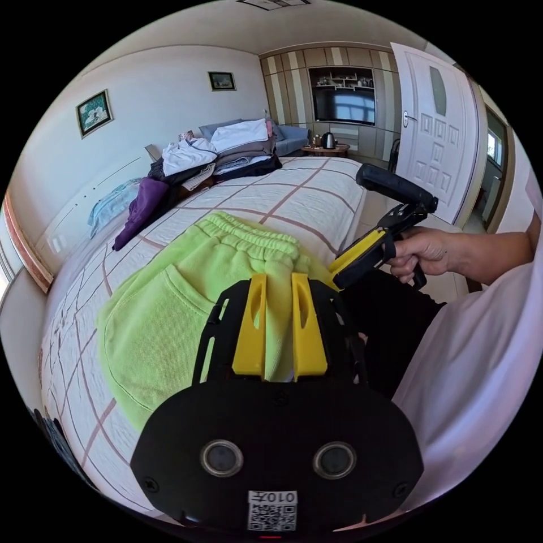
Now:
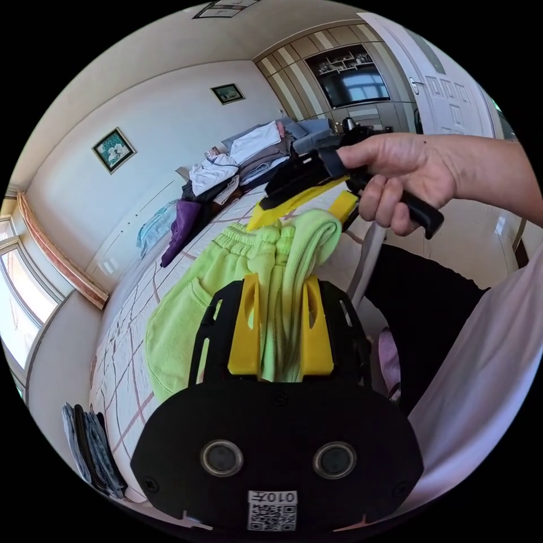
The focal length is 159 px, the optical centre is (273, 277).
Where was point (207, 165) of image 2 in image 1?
[184, 146]
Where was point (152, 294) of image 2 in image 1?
[101, 281]
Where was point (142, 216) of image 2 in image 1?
[99, 191]
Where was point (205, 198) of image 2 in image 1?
[174, 180]
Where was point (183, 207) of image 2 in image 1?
[149, 185]
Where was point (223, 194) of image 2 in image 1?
[193, 180]
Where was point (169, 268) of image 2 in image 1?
[122, 252]
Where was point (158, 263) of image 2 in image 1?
[110, 245]
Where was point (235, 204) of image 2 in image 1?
[204, 193]
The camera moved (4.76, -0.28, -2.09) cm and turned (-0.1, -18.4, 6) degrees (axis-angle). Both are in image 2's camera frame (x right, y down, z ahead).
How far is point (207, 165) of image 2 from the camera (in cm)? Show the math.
In image 1: (184, 146)
Lens distortion: too large to triangulate
Estimated depth ≈ 70.9 cm
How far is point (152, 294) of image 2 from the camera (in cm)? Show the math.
In image 1: (101, 281)
Lens distortion: too large to triangulate
Estimated depth ≈ 54.1 cm
